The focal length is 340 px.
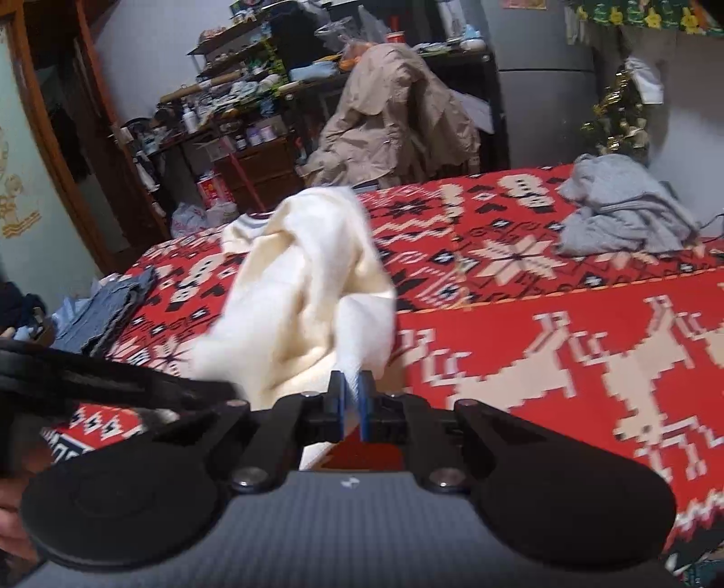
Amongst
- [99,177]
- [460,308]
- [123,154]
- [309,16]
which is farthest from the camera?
[99,177]

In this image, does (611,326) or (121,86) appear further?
(121,86)

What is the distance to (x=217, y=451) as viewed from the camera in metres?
0.063

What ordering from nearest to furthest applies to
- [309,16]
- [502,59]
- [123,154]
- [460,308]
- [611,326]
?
[611,326] < [460,308] < [502,59] < [309,16] < [123,154]

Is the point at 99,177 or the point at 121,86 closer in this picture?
the point at 121,86

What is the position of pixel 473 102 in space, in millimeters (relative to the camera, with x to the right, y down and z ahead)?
(572, -888, 1276)

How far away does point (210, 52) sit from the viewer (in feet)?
5.404

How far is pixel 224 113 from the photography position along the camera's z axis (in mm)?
1566

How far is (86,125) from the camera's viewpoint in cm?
188.6

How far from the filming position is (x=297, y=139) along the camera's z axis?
174.9cm

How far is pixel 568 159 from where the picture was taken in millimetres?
1244

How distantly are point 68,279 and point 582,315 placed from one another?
2.052 m

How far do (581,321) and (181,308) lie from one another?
0.452m

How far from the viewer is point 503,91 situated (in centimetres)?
114.3

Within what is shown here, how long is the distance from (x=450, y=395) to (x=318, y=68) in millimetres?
1543

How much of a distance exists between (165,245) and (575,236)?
73.8cm

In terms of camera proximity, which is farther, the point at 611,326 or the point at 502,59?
the point at 502,59

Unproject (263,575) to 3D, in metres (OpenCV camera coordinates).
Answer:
(-0.011, 0.037, 0.032)

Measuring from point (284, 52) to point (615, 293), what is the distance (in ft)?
5.698

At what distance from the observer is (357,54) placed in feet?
4.109

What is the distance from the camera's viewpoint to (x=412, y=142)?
3.154 feet

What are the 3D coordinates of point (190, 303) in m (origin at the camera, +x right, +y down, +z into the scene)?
(-0.212, 0.008, 0.415)

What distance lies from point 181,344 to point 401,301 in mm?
246
